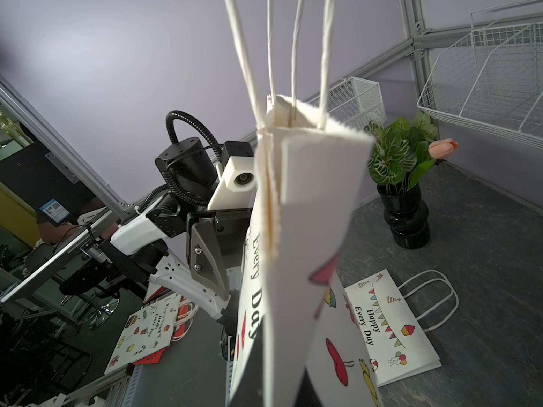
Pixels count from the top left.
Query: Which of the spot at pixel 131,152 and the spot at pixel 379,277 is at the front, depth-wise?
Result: The spot at pixel 379,277.
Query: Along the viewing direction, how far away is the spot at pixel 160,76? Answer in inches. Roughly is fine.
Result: Roughly 25 inches.
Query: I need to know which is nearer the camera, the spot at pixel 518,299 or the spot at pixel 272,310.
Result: The spot at pixel 272,310.
